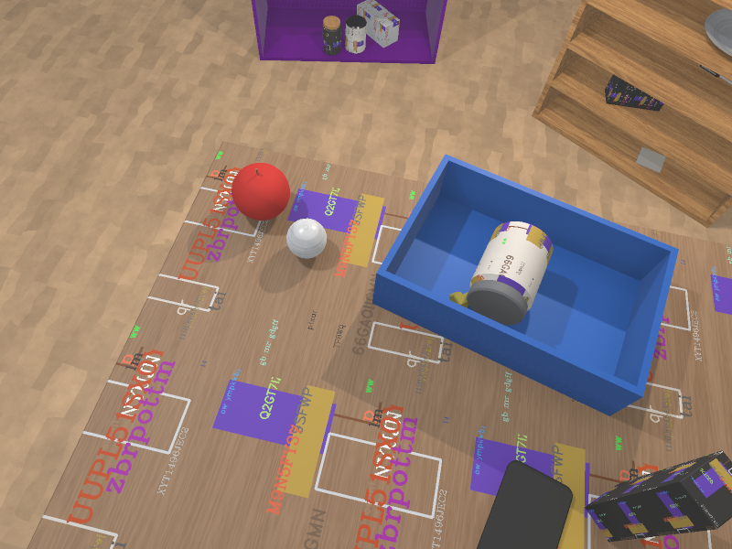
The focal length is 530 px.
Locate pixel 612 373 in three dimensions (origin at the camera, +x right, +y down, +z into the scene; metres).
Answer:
(0.289, 0.116, 0.622)

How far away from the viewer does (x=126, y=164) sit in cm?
166.0

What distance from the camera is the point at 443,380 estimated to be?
0.610 metres

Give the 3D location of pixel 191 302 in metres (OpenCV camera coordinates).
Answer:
(-0.211, 0.034, 0.642)

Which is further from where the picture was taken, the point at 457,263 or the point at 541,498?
the point at 457,263

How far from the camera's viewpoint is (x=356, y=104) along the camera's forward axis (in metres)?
1.840

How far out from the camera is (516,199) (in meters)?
0.675

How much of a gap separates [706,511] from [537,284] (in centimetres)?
26.7

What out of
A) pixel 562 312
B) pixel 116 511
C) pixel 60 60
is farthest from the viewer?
pixel 60 60

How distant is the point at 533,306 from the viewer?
0.660m

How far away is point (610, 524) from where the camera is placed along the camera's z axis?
51.7cm

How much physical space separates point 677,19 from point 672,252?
1.150 metres

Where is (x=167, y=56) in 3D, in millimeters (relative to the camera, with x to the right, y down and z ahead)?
(-713, -785, 1911)

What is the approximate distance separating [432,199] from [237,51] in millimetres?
1546

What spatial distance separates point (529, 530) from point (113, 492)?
16.50 inches

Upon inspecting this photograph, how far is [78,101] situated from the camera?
70.12 inches

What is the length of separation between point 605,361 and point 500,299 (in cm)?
16.6

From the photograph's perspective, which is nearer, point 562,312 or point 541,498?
point 541,498

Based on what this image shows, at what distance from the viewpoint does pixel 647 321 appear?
1.951 feet

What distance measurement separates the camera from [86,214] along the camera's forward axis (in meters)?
1.561

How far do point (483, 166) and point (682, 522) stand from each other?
1429 millimetres

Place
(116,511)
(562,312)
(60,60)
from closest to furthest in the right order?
(116,511)
(562,312)
(60,60)

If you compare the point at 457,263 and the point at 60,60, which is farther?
the point at 60,60
